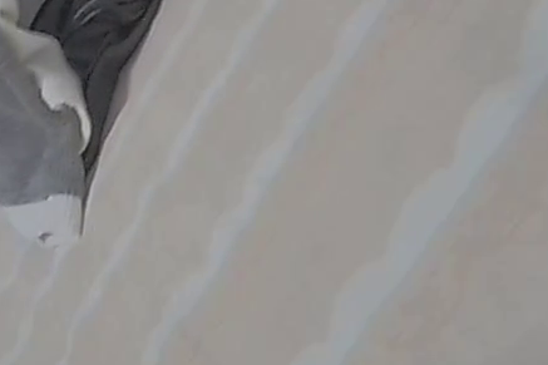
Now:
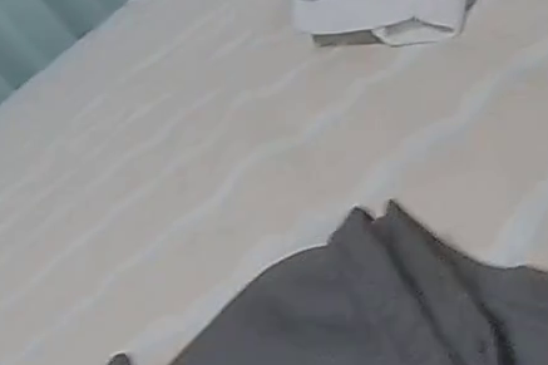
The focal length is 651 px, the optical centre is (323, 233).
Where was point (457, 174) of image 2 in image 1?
out of view
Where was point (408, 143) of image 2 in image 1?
out of view
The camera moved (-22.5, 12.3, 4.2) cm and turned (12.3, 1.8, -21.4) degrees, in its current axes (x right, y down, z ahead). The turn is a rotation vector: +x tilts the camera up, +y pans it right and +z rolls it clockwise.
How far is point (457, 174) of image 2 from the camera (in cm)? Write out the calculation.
In image 1: out of view, so can't triangulate
Depth by eye: about 23.0 cm
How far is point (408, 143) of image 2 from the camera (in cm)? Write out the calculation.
In image 1: out of view, so can't triangulate
Depth by eye: about 26.3 cm
